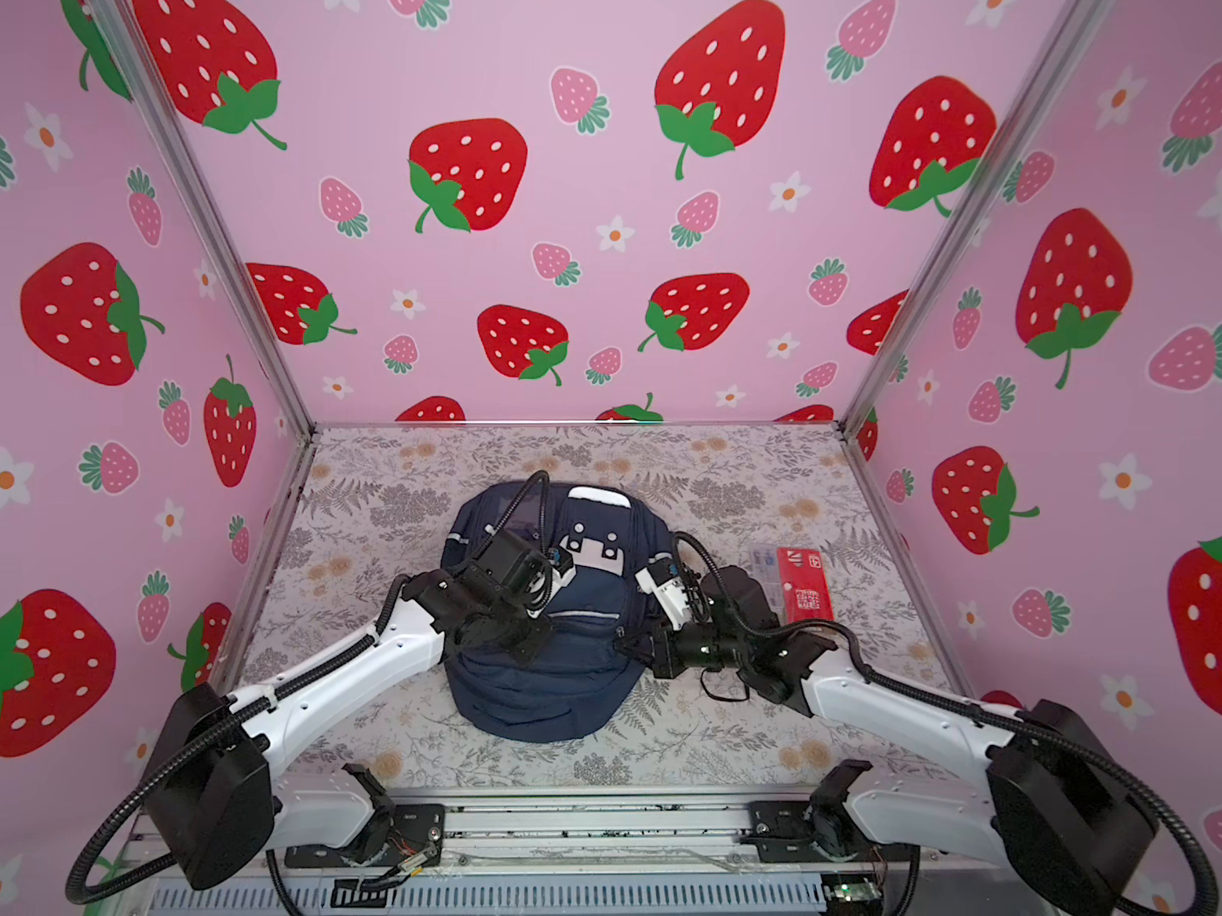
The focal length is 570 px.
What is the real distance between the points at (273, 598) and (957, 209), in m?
1.303
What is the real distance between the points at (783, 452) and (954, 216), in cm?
48.9
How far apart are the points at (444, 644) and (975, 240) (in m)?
1.029
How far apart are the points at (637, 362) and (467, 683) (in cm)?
70.2
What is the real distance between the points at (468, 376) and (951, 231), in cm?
87.9
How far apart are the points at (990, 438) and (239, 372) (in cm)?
124.4
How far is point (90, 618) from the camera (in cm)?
69.4
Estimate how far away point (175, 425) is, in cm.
85.1
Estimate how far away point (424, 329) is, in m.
1.097
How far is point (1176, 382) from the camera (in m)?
0.616
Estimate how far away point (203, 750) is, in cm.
39.8
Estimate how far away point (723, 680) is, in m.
0.891
